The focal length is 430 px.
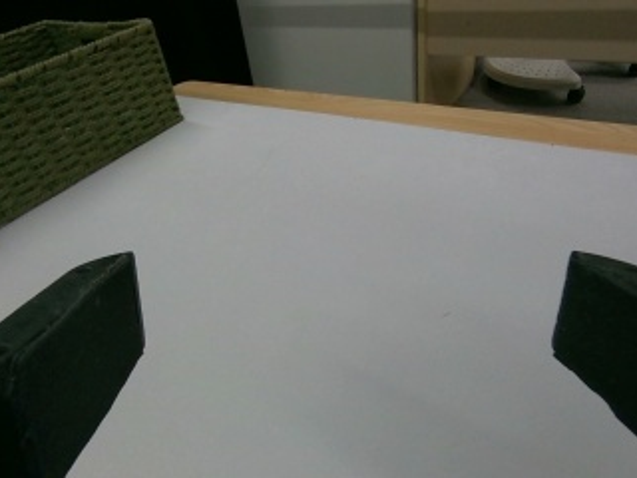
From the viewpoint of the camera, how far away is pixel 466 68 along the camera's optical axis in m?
1.878

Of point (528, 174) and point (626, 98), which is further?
point (626, 98)

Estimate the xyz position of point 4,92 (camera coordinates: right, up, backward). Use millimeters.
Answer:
(-289, 135, -387)

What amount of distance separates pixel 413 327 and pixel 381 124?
0.271 meters

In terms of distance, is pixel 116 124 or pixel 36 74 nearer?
pixel 36 74

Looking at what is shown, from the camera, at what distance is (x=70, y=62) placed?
1.404 ft

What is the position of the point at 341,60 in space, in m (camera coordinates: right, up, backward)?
(0.084, 0.663, -1.610)

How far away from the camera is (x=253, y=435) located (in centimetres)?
21.9

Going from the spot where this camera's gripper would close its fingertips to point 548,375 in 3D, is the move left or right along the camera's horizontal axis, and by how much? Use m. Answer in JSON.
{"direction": "right", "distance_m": 0.111}

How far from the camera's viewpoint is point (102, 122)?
469 mm

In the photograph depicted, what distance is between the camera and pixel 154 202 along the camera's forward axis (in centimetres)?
41.1

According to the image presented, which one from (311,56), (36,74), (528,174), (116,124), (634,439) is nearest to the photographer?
(634,439)

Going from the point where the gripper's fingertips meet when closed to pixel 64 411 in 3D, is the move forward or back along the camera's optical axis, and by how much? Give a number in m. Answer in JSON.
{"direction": "back", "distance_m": 0.048}

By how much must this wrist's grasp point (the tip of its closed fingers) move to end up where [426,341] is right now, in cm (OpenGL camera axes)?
(5.6, -5.2, -13.6)

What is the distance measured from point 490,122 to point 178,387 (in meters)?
0.412

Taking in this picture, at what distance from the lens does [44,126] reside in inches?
16.66

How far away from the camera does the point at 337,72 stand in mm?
1649

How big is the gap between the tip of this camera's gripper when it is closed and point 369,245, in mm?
209

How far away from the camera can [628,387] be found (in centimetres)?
7.8

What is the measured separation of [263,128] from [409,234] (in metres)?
0.254

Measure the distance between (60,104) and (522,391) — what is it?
1.547 ft

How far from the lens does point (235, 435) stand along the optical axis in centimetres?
22.1

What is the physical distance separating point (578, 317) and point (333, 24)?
165.1cm

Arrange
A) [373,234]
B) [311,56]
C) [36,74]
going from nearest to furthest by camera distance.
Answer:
[373,234] → [36,74] → [311,56]

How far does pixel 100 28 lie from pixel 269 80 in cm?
135.9

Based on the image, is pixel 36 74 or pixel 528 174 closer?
pixel 528 174

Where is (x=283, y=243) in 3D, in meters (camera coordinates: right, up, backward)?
(-0.027, -0.004, -0.335)
